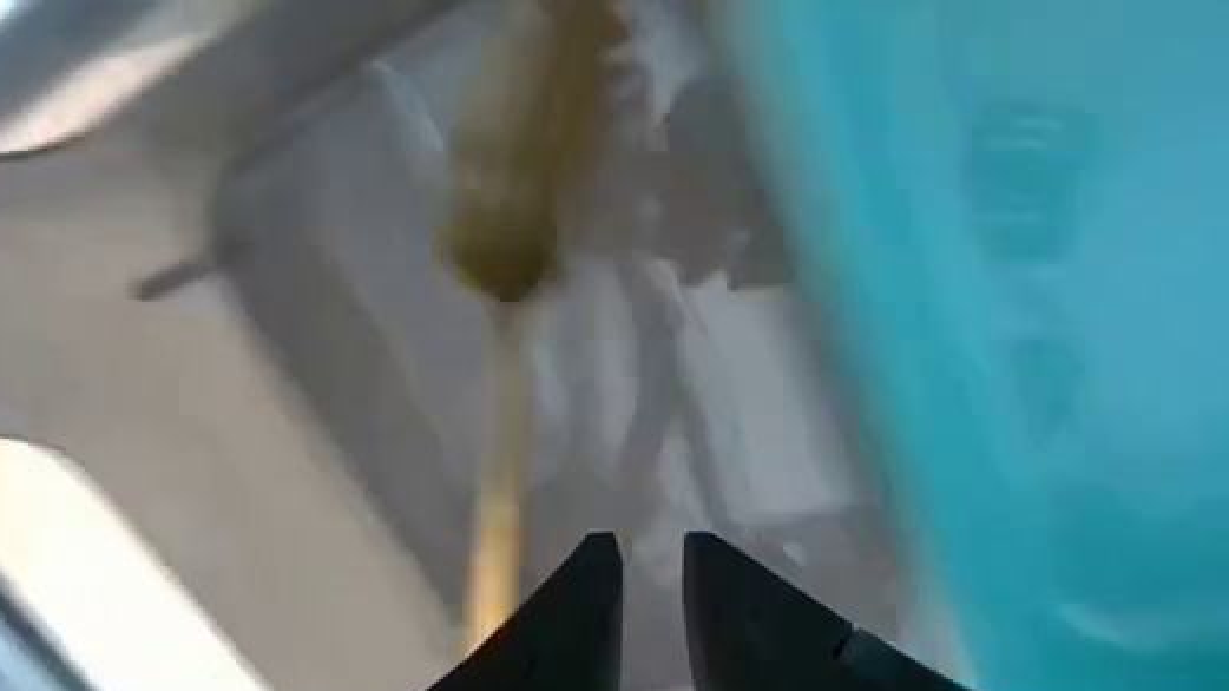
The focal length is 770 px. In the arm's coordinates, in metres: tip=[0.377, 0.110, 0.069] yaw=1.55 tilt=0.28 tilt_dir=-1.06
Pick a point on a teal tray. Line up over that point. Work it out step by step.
Teal tray: at (1020, 307)
Spot straight below the gripper: (714, 366)
Gap right in the image ~ 0.057 m
Gap up in the image ~ 0.019 m
Image right, in the arm's axes = (cos(yaw), sin(yaw)) = (cos(1.55), sin(1.55)) = (0.021, 1.000)
Image up, in the arm's axes = (-sin(yaw), cos(yaw)) = (-1.000, 0.021)
Move = gap right * image right + gap up * image up = 0.057 * (0.021, 1.000) + 0.019 * (-1.000, 0.021) = (-0.018, 0.057) m
Target = tip + move = (0.377, 0.110) + (-0.018, 0.057) = (0.359, 0.167) m
Distance to move = sqrt((-0.018)**2 + 0.057**2) = 0.060 m
Lined up to begin with (within 0.02 m)? 0.060 >= 0.02, so no
